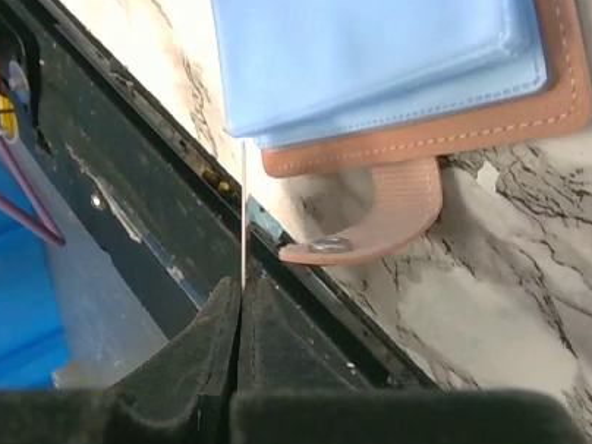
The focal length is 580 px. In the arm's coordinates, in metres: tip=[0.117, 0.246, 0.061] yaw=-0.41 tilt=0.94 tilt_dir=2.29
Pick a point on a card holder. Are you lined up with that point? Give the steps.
Card holder: pixel (399, 153)
Spot straight below the gripper: (377, 222)
Gap right in the image ≈ 0.014 m
Gap up in the image ≈ 0.031 m
Image right, in the arm's axes = (cos(yaw), sin(yaw)) = (cos(-0.41), sin(-0.41)) = (0.917, -0.399)
Image up, in the arm's axes = (-sin(yaw), cos(yaw)) = (0.399, 0.917)
Move = gap right × image right + gap up × image up = 0.014 × (0.917, -0.399) + 0.031 × (0.399, 0.917) = (0.025, 0.023) m
New position = tip + move = (0.117, 0.246) + (0.025, 0.023) = (0.142, 0.269) m
Distance to move = √(0.025² + 0.023²) = 0.034 m
Lined up (within 0.02 m)? 0.034 ≥ 0.02, so no
